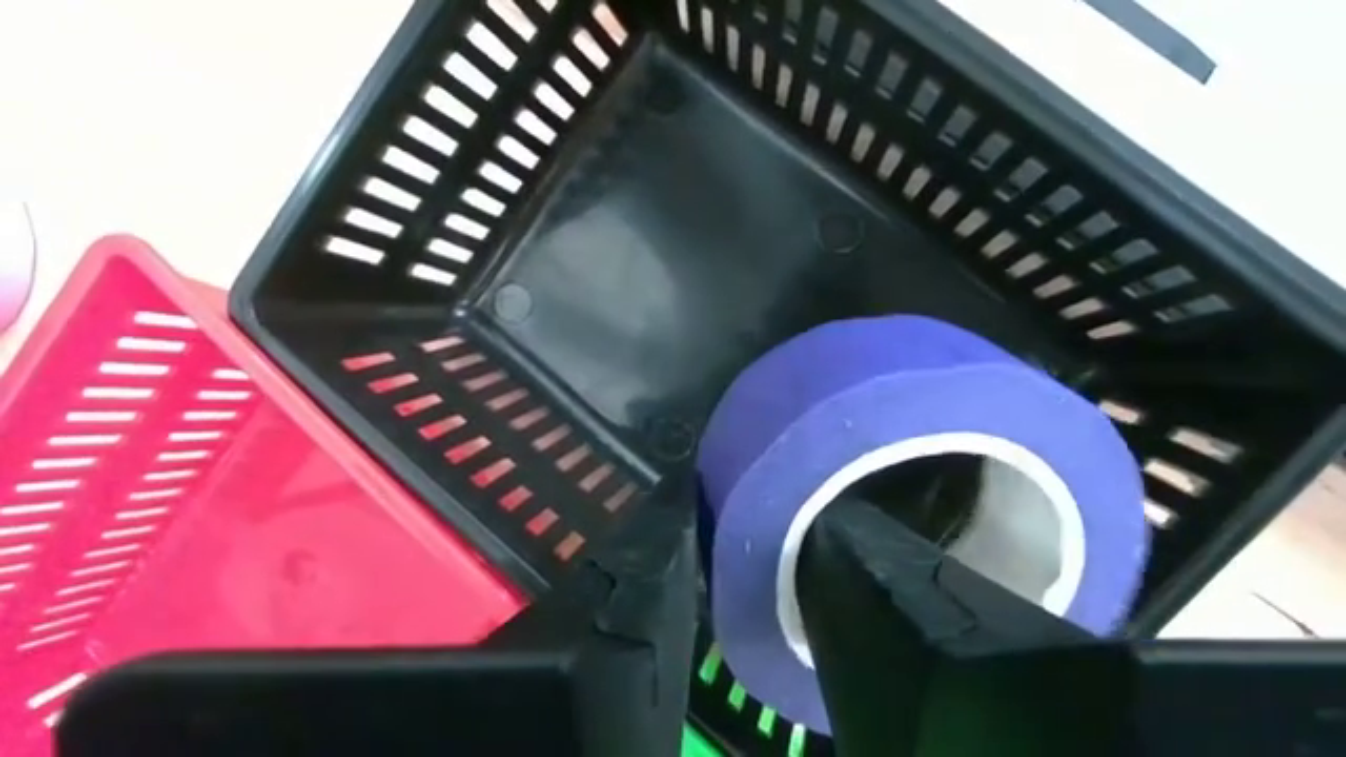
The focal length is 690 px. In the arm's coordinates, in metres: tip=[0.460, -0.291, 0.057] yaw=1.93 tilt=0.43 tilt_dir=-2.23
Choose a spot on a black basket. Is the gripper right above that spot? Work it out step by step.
Black basket: pixel (629, 232)
Where the gripper would land: (749, 496)
Error right in the picture ≈ -0.035 m
Error up in the picture ≈ 0.054 m
Picture right, in the arm's axes = (cos(yaw), sin(yaw)) = (cos(1.93), sin(1.93)) = (-0.352, 0.936)
Picture up, in the arm's axes = (-sin(yaw), cos(yaw)) = (-0.936, -0.352)
Move = error right × picture right + error up × picture up = -0.035 × (-0.352, 0.936) + 0.054 × (-0.936, -0.352) = (-0.038, -0.052) m
Goal = tip + move = (0.460, -0.291) + (-0.038, -0.052) = (0.422, -0.343) m
Distance to move = √((-0.038)² + (-0.052)²) = 0.064 m
Lined up (within 0.02 m)? 0.064 ≥ 0.02, so no
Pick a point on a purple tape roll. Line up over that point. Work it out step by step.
Purple tape roll: pixel (924, 400)
Where the gripper would land: (749, 496)
Error right in the picture ≈ 0.024 m
Error up in the picture ≈ 0.016 m
Picture right, in the arm's axes = (cos(yaw), sin(yaw)) = (cos(1.93), sin(1.93)) = (-0.352, 0.936)
Picture up, in the arm's axes = (-sin(yaw), cos(yaw)) = (-0.936, -0.352)
Move = error right × picture right + error up × picture up = 0.024 × (-0.352, 0.936) + 0.016 × (-0.936, -0.352) = (-0.023, 0.017) m
Goal = tip + move = (0.460, -0.291) + (-0.023, 0.017) = (0.437, -0.274) m
Distance to move = √((-0.023)² + 0.017²) = 0.029 m
Already lined up (within 0.02 m)? 0.029 ≥ 0.02, so no
